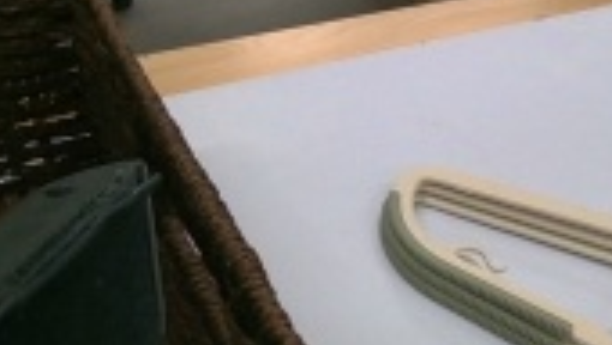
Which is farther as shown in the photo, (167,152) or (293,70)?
(293,70)

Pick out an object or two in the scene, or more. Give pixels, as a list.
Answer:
- hangers [603, 325]

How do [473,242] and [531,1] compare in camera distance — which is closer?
[473,242]

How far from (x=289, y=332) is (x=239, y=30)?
1.768 meters

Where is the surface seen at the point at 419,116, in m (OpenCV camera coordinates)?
(0.071, -0.034, 0.478)

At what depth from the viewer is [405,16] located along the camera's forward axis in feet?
2.100

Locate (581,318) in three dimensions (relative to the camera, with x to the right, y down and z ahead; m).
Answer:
(0.116, 0.062, 0.318)

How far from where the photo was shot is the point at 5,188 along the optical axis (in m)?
0.405

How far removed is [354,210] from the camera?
15.95 inches

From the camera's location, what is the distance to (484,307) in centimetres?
33.6

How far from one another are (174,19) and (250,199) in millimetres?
1596

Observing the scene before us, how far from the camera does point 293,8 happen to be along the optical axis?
199.9 cm

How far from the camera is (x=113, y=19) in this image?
0.309m

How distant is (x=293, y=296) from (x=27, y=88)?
0.525 ft

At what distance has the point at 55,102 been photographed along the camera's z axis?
1.305 ft

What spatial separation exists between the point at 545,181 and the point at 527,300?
114 millimetres

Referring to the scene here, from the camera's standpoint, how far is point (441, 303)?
1.144ft

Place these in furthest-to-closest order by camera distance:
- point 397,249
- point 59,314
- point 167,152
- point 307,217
point 307,217 > point 397,249 > point 167,152 > point 59,314
